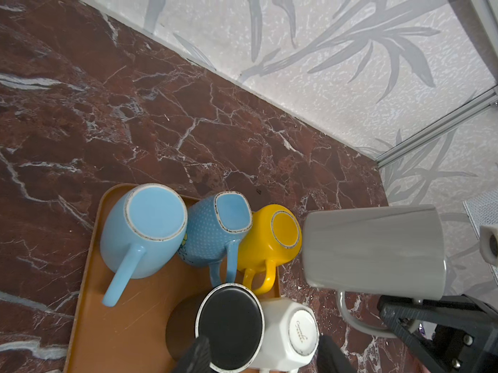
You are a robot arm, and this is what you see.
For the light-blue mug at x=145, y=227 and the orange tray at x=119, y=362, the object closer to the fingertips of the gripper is the light-blue mug.
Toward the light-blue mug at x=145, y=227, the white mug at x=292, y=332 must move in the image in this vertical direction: up.
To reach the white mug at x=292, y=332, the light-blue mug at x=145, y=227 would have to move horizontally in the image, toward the right.
